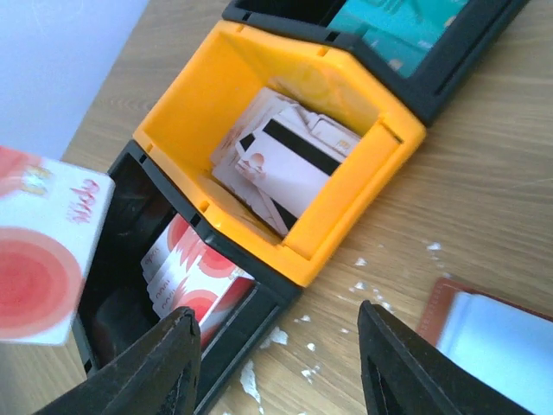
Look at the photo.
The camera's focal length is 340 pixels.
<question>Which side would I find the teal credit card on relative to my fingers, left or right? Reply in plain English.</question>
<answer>To center on the teal credit card, the arm must translate right.</answer>
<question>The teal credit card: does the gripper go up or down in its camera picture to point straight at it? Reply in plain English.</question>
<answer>Seen from the hand camera, aiming at the teal credit card calls for a shift up.</answer>
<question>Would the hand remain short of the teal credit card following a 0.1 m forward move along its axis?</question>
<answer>Yes</answer>
